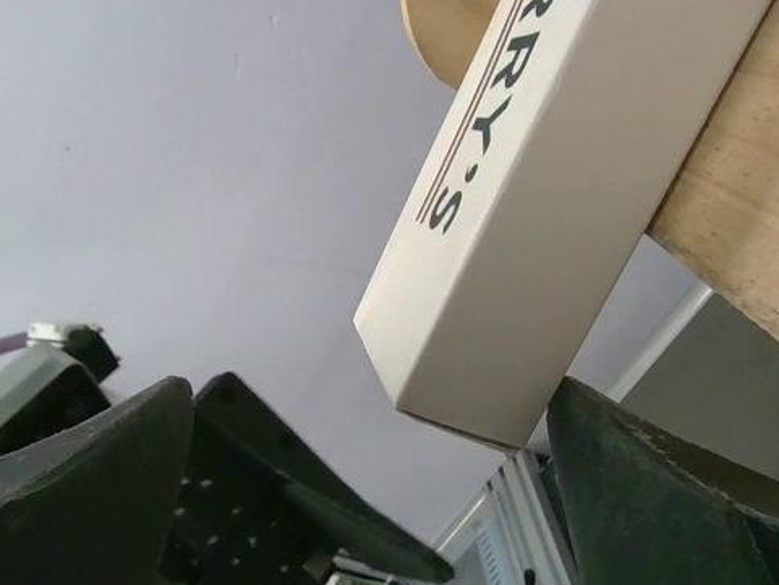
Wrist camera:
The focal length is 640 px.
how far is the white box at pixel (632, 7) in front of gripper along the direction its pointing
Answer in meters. 0.035 meters or so.
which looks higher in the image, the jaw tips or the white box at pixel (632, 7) The white box at pixel (632, 7) is higher in the image.
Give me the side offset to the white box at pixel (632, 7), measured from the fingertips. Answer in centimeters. Estimate: 4.9 centimeters to the right.
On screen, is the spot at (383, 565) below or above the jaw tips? The spot at (383, 565) appears below the jaw tips in the photo.
